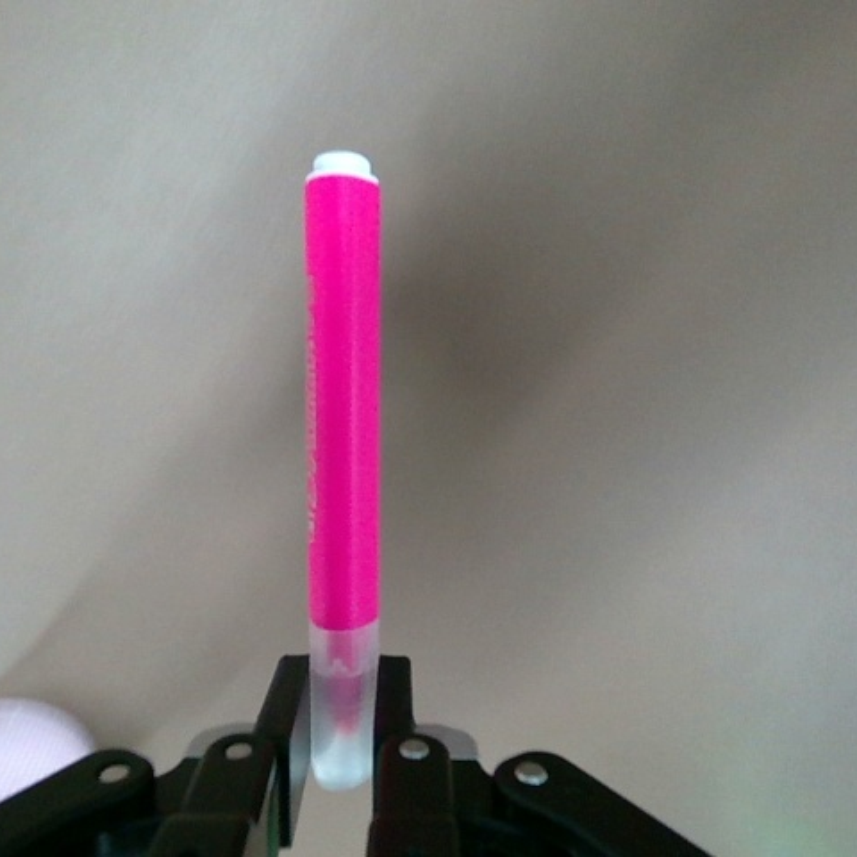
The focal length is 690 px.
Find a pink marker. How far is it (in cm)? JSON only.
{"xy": [341, 188], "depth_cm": 11.8}
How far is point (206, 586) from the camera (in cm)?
33.5
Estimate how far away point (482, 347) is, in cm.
30.3
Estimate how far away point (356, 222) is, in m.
0.120
